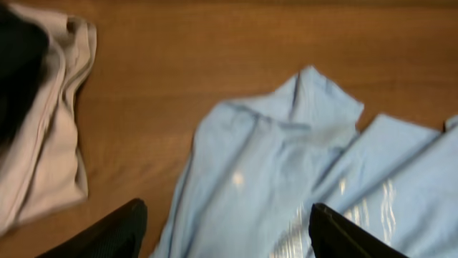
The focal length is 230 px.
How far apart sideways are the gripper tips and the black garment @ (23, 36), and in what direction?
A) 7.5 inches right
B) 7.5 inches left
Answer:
B) 7.5 inches left
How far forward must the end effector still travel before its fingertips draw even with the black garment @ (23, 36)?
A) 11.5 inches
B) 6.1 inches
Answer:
B) 6.1 inches
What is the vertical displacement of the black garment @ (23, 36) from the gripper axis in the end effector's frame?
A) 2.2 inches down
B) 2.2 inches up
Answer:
B) 2.2 inches up
